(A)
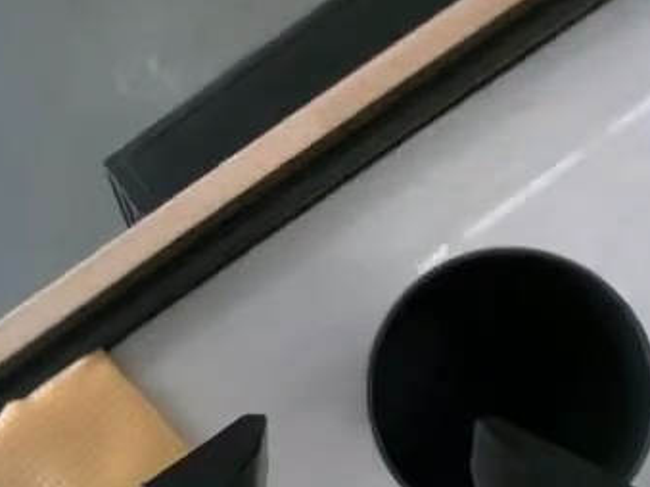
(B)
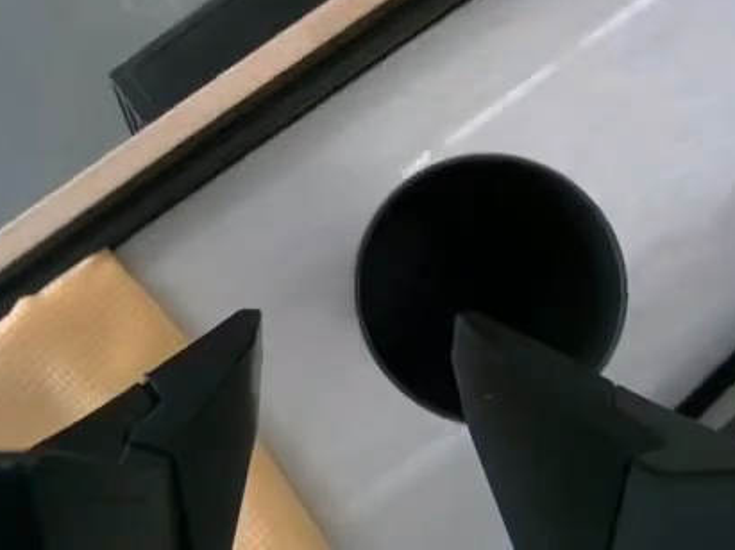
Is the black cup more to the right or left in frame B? Right.
